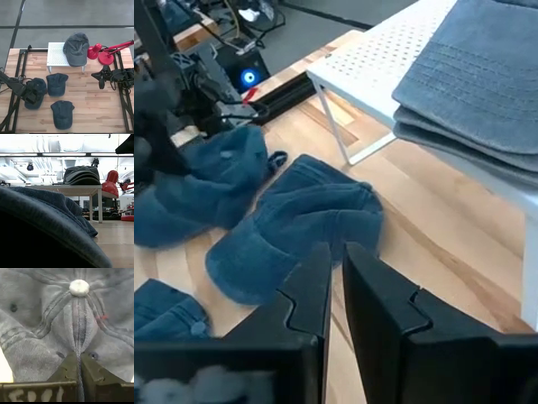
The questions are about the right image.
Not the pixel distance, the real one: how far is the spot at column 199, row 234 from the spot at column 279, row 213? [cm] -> My estimate is 18.1 cm.
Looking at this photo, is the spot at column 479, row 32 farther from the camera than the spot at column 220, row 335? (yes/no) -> no
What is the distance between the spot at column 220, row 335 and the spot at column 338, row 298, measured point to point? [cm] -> Approximately 14.0 cm.
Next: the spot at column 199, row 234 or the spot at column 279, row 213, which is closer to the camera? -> Going with the spot at column 279, row 213.
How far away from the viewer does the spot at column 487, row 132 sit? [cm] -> Around 18.5 cm.
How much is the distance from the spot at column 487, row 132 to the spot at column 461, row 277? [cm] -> About 21.1 cm apart.
